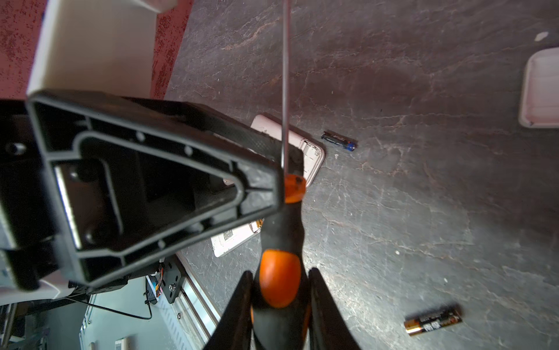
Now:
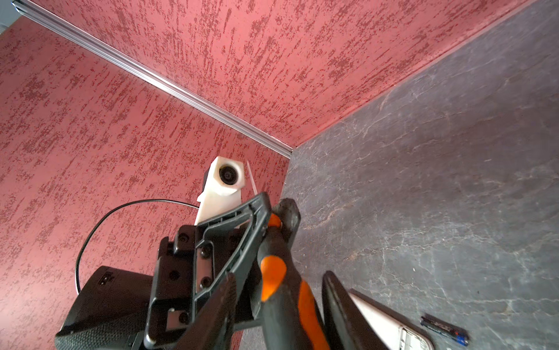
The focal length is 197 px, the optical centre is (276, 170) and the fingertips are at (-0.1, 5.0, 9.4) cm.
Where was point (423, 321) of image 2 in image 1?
[324, 135]
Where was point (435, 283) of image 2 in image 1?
[347, 104]
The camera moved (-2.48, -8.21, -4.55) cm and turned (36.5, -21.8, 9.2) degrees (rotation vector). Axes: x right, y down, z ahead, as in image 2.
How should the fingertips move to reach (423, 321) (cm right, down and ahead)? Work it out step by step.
Same point in image 1: (324, 135)
Lens distortion: small, but non-square pixels can throw off triangulation
Estimated depth ~ 23.3 cm
Right of the camera ~ 17.5 cm
Down from the camera ~ 16.8 cm
Offset = (right, down, depth) - fingertips = (17.5, 16.8, 23.3) - (-0.1, 5.0, 9.4) = (17.6, 11.8, 13.9) cm
Is that point where the fingertips would close? no
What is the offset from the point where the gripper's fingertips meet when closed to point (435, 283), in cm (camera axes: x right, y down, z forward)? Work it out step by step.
Same point in image 1: (347, 104)
Lens distortion: small, but non-square pixels can throw off triangulation
Estimated depth ~ 24.5 cm
Right of the camera ~ 19.9 cm
Down from the camera ~ 13.2 cm
Offset = (right, down, depth) - fingertips = (19.9, 13.2, 24.5) - (-0.1, 5.0, 9.4) = (20.0, 8.2, 15.1) cm
Is that point where the fingertips would close? no
